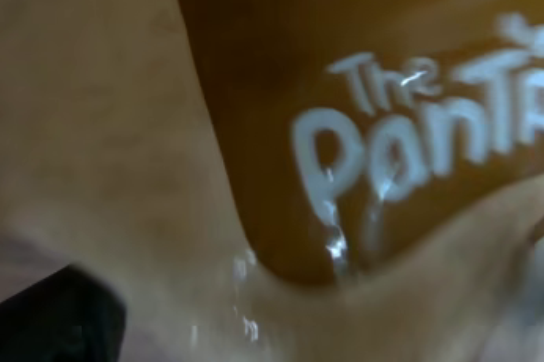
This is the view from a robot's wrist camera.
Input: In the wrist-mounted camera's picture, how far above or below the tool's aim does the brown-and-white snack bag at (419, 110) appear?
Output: up 0.028 metres
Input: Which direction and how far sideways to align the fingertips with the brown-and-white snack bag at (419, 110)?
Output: right 0.017 metres
